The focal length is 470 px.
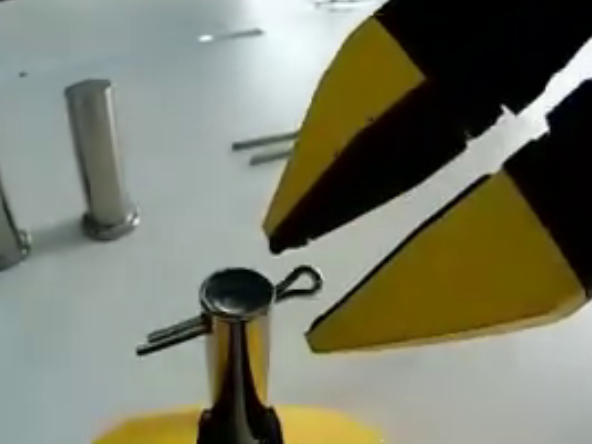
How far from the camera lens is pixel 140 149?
251 mm

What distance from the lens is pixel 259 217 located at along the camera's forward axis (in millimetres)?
209

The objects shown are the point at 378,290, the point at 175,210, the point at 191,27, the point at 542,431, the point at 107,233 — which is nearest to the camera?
the point at 378,290

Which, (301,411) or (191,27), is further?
(191,27)

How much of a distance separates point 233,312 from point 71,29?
53.8 cm

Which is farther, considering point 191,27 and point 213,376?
point 191,27

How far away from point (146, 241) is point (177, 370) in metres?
0.07

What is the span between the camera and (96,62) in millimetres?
375

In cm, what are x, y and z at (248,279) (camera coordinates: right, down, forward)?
(-0.9, 1.1, 9.1)

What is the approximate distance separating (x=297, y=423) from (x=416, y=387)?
6.0 centimetres

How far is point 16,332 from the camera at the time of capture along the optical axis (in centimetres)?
14.2

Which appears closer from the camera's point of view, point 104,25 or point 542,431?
point 542,431

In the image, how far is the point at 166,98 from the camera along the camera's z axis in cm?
31.1

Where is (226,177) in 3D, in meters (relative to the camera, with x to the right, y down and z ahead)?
(-0.035, -0.022, 0.233)

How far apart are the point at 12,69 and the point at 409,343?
0.44 m

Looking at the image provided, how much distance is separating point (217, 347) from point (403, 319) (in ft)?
0.12

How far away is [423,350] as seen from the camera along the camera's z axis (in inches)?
6.11

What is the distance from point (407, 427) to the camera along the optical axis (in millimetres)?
131

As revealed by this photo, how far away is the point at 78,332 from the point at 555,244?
146 millimetres

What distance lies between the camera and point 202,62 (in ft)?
1.24

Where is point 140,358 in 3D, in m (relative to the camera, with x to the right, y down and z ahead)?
(-0.050, 0.045, 0.142)

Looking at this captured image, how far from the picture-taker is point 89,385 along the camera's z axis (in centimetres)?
13.1

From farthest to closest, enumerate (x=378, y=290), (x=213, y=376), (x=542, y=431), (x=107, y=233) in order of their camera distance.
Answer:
(x=107, y=233) → (x=542, y=431) → (x=213, y=376) → (x=378, y=290)
